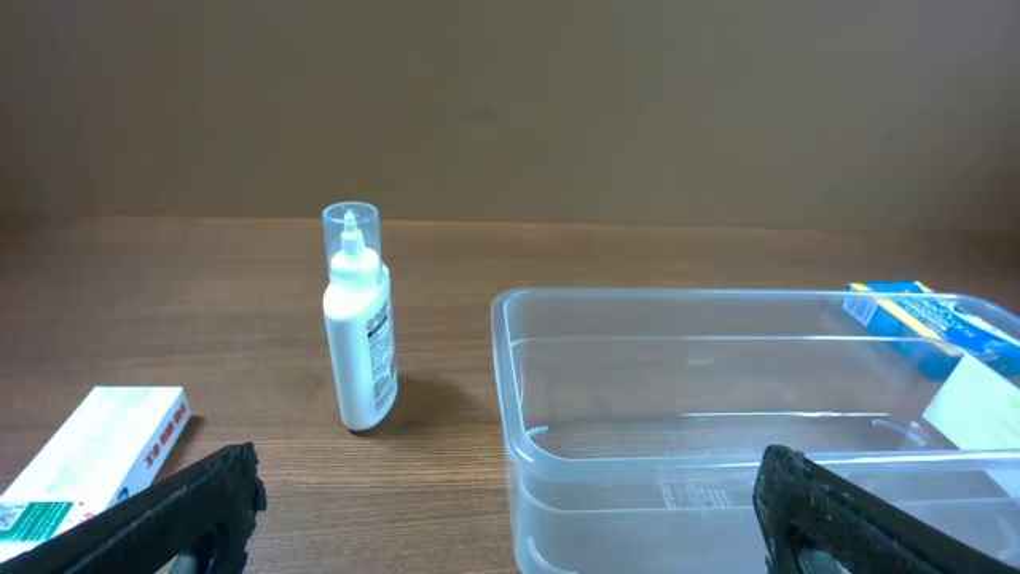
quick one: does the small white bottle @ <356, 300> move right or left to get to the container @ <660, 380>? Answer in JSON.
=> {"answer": "right"}
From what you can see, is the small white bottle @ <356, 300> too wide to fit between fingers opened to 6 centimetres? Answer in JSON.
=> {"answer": false}
